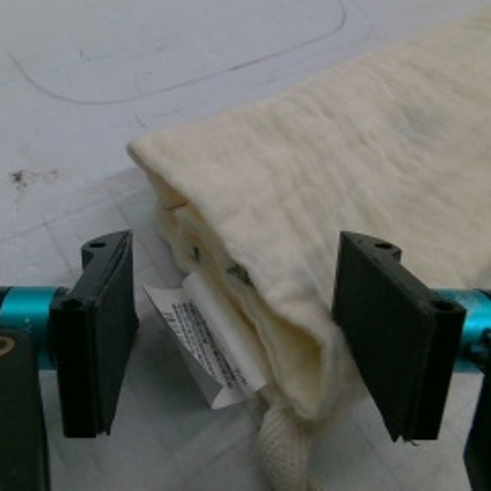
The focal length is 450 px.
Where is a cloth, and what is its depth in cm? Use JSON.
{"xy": [428, 148], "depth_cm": 14.0}
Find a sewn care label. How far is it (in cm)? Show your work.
Pixel: (226, 373)
Edges: (180, 289), (242, 400)
Apparent span = √((242 − 180)² + (400 − 289)²) = 127 px
Actual span ≈ 2.6 cm
Distance = focal length × actual span ÷ apparent span = 450 × 2.6 ÷ 127 = 9.2 cm
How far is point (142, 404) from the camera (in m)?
0.099
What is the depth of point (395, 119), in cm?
14.4
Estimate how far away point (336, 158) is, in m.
0.121
